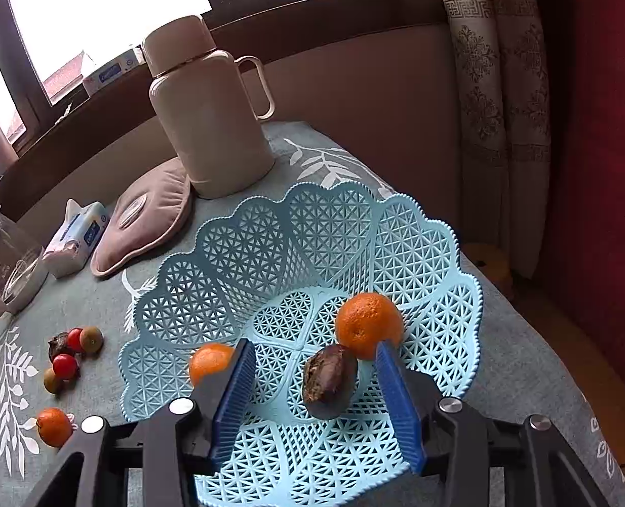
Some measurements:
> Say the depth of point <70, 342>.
I'd say 10.0 in.
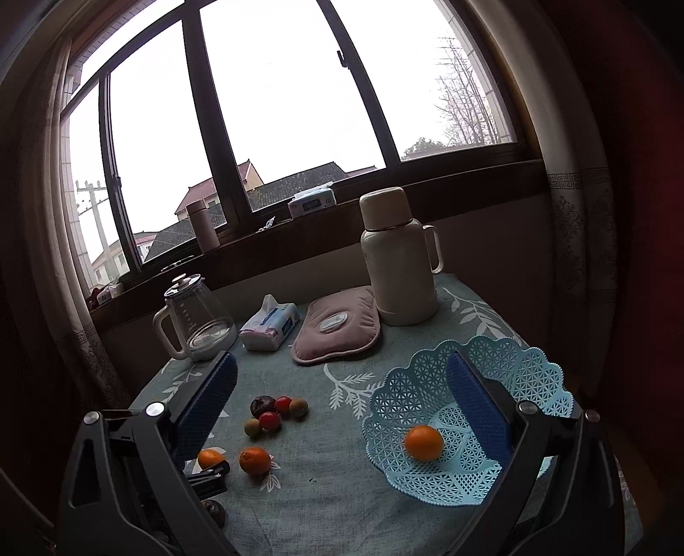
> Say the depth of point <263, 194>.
I'd say 32.9 in.
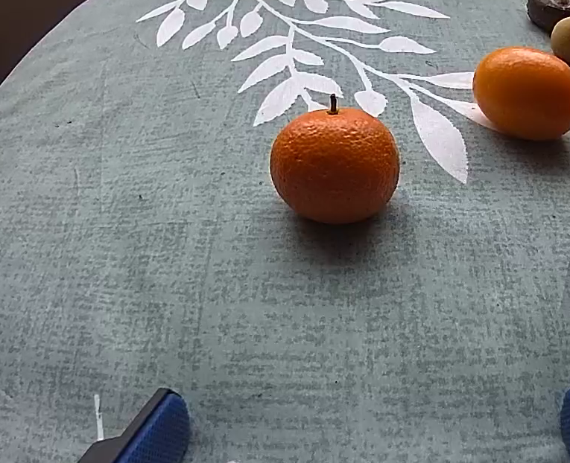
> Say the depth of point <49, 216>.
I'd say 7.0 in.
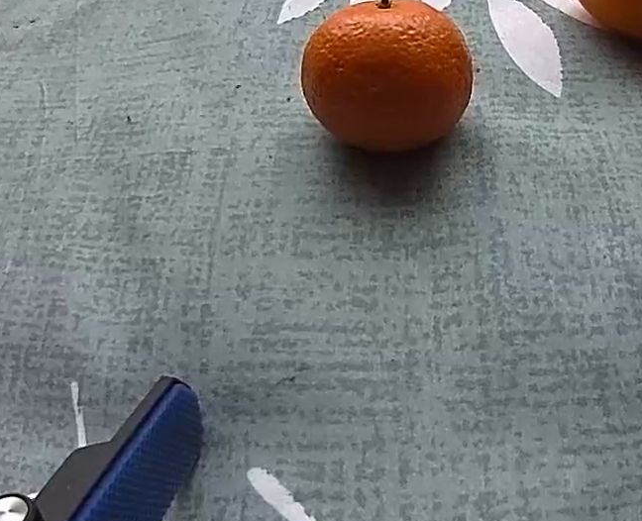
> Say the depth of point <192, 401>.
I'd say 4.6 in.
